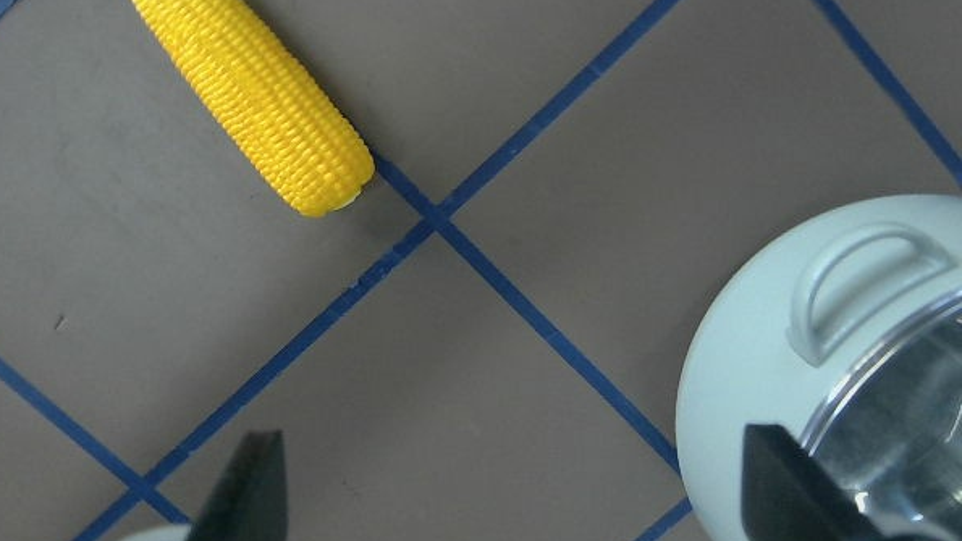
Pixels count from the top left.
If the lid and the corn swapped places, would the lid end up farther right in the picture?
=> no
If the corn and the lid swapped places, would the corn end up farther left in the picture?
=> no
